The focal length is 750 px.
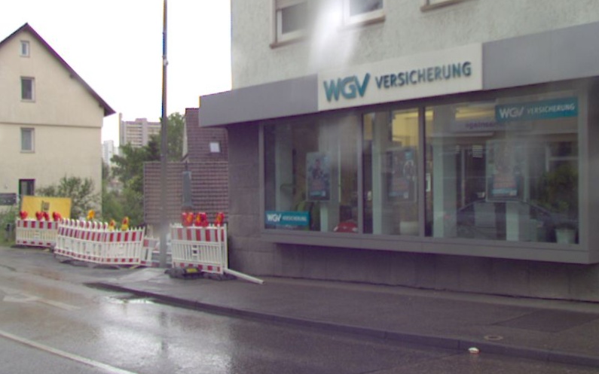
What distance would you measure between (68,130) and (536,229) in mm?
36730

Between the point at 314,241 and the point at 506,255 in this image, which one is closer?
the point at 506,255

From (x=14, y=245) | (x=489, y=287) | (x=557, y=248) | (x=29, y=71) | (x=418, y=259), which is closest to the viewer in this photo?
(x=557, y=248)

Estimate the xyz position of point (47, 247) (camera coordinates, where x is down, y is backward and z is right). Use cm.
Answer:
(211, -2667, -919)

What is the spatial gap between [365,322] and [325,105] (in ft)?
14.4

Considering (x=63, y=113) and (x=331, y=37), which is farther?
(x=63, y=113)

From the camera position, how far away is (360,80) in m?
12.5

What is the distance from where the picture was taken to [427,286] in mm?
12316

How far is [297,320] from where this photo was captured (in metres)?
10.3

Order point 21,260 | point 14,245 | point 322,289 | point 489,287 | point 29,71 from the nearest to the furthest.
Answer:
1. point 489,287
2. point 322,289
3. point 21,260
4. point 14,245
5. point 29,71

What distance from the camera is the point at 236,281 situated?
15.1m

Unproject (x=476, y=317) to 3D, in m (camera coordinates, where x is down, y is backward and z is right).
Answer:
(1.64, -9.87, 2.25)

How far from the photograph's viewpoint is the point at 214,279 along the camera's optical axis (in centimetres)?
1515

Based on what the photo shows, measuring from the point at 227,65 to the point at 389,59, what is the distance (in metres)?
4.31

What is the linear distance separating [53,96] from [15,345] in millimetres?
14072

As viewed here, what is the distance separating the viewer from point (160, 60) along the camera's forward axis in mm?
18983

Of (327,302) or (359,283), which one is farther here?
(359,283)

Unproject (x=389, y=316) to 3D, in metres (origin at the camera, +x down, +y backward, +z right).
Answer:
(1.72, -10.35, 1.21)

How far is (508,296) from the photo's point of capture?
11.2 metres

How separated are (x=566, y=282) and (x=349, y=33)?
567 cm

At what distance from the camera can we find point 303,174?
56.6 ft

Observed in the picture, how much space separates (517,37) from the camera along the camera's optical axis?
439 inches

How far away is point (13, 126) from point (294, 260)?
31.8 metres
